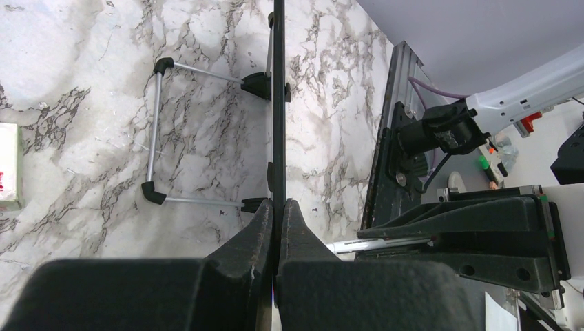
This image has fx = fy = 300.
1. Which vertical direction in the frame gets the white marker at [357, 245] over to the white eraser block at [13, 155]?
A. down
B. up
B
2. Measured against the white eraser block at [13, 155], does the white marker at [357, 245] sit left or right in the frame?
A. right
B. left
A
